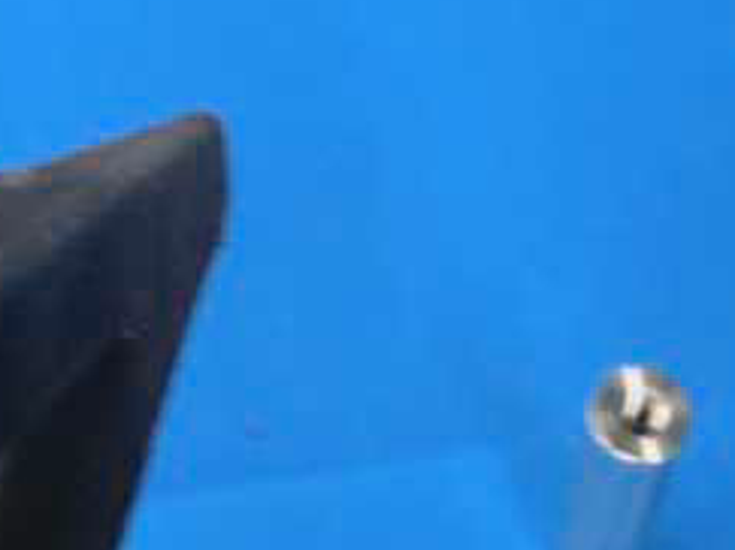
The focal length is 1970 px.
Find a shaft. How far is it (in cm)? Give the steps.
Location: (618, 478)
Endpoints: (581, 464), (660, 495)
Apparent span = sqrt((660 - 581)^2 + (495 - 464)^2) = 85 px
Real span: about 1.0 cm
Depth = focal length * real span / apparent span = 1970 * 1.0 / 85 = 23.2 cm
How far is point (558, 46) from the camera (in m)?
0.31
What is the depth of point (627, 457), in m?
0.23
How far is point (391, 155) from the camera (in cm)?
29.9
